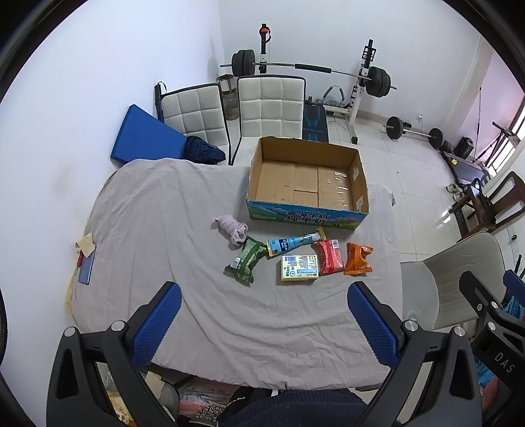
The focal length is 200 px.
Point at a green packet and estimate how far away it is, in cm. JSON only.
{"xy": [254, 249], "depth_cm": 50.8}
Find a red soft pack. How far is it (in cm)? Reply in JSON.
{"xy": [330, 260], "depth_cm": 49.6}
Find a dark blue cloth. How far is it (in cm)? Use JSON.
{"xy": [197, 150], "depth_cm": 98.3}
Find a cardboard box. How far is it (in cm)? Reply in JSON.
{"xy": [299, 181], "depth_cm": 63.0}
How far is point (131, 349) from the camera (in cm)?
5.7
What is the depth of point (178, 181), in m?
0.634
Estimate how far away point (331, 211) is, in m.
0.489
